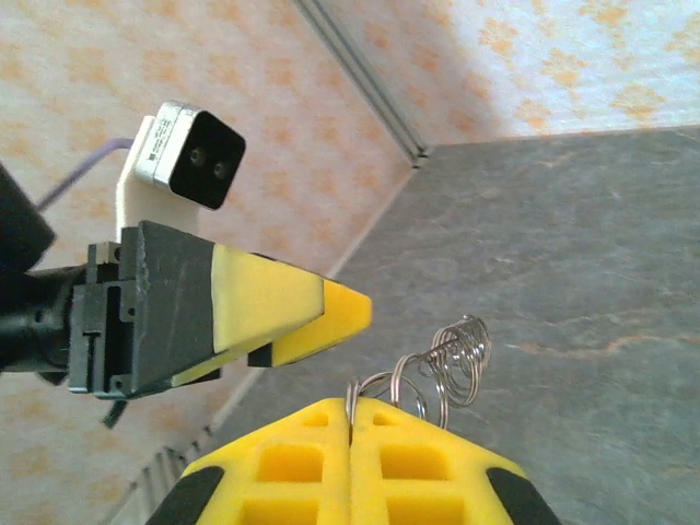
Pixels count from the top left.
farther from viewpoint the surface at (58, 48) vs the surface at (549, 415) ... The surface at (58, 48)
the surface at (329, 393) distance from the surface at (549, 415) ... 283 mm
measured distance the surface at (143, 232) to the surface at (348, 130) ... 700 mm
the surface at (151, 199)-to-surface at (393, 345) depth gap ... 343 mm
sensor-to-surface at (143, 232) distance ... 150 mm
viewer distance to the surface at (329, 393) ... 564 mm
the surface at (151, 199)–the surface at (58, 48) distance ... 529 mm
